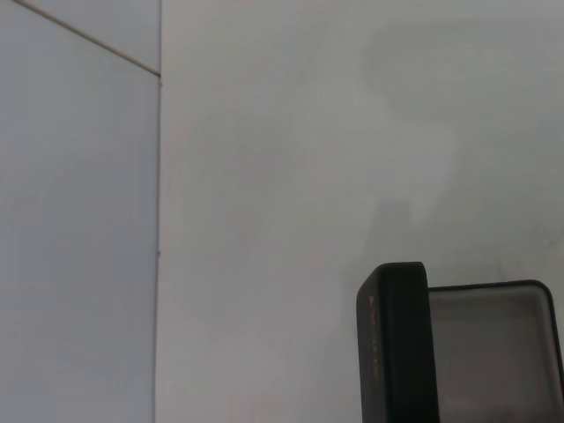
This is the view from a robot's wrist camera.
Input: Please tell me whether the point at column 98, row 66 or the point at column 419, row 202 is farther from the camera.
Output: the point at column 98, row 66
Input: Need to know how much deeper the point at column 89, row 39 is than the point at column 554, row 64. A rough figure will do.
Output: approximately 10 centimeters
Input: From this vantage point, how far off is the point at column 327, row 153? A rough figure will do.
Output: approximately 32 centimeters
